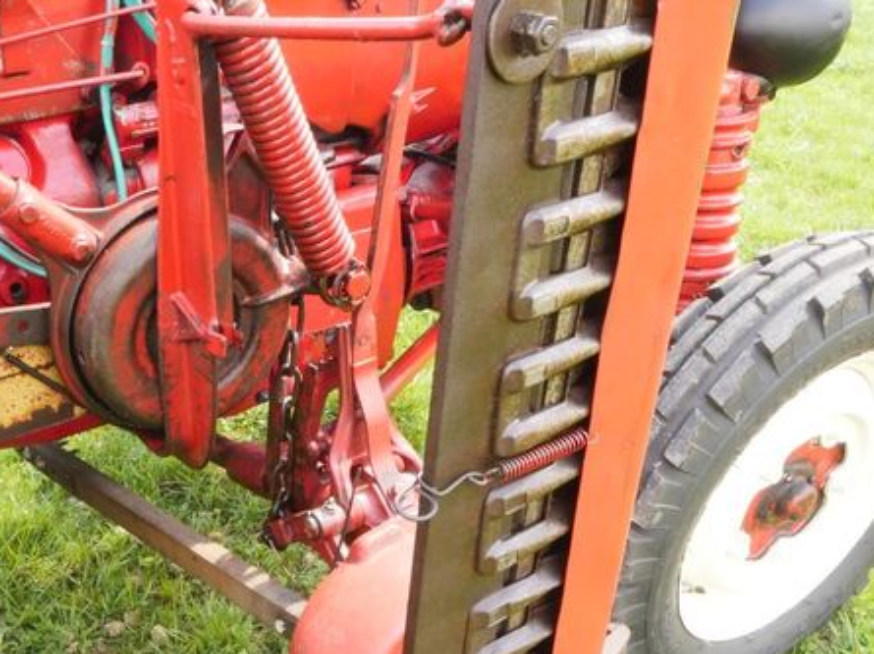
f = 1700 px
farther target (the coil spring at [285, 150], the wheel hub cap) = wheel hub cap
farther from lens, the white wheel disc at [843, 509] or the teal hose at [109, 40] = white wheel disc
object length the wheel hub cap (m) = 0.18
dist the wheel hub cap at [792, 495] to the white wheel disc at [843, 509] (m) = 0.19
